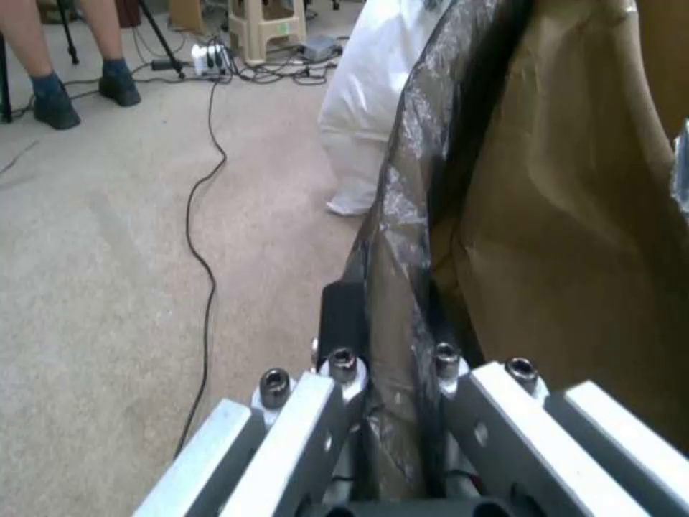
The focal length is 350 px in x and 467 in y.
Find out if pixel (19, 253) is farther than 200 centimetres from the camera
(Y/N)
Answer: N
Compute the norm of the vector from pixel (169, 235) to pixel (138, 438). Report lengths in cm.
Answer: 44.6 centimetres
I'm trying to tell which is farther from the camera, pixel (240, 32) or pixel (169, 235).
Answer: pixel (240, 32)
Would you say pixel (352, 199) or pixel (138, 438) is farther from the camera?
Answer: pixel (352, 199)
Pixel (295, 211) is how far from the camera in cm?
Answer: 98.4 centimetres
